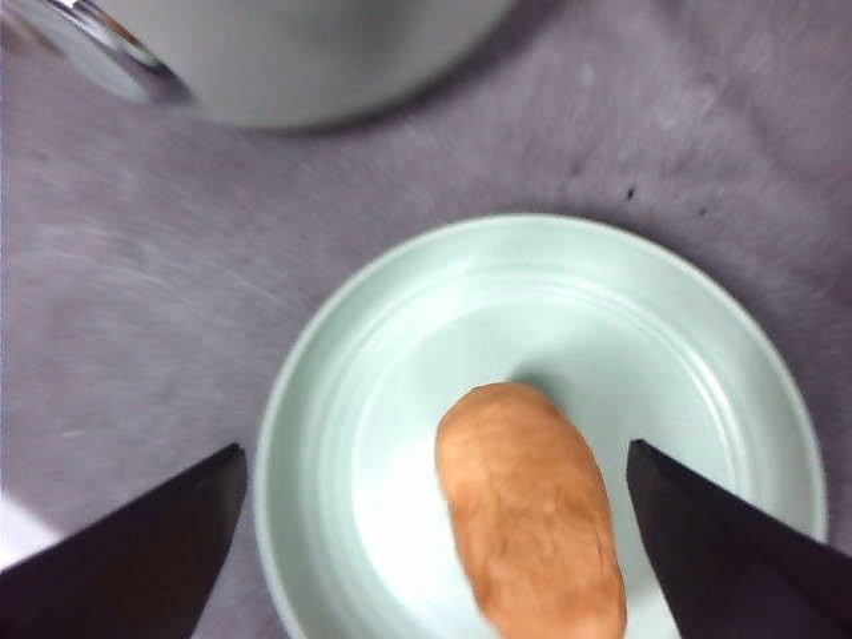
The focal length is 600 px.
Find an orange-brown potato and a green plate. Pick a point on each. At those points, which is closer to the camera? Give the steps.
Orange-brown potato: at (522, 485), depth ~ 18.5 cm
Green plate: at (573, 306), depth ~ 23.5 cm
Compare the depths: 18.5 < 23.5
Answer: orange-brown potato
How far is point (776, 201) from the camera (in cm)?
23.3
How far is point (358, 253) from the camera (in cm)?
26.9
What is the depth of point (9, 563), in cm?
28.7
